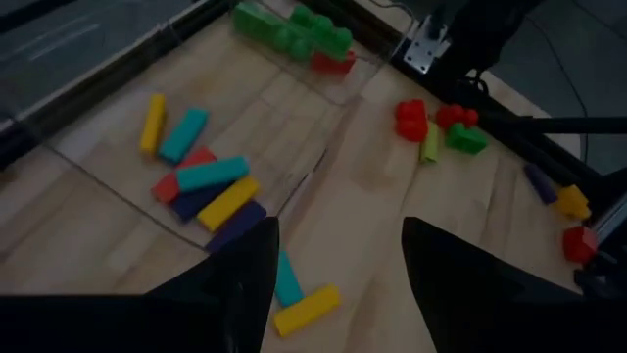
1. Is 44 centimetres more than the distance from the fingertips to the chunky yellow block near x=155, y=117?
yes
